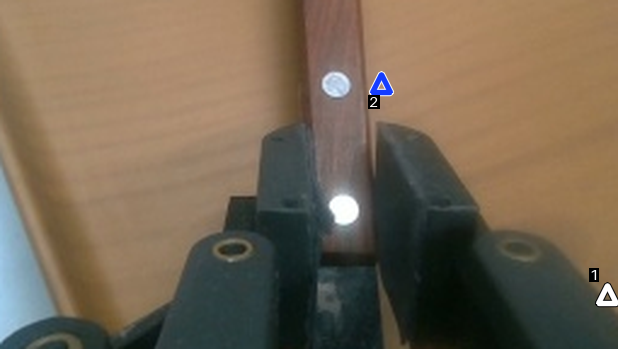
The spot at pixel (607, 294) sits 5.3 in from the camera.
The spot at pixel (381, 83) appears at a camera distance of 5.5 in.
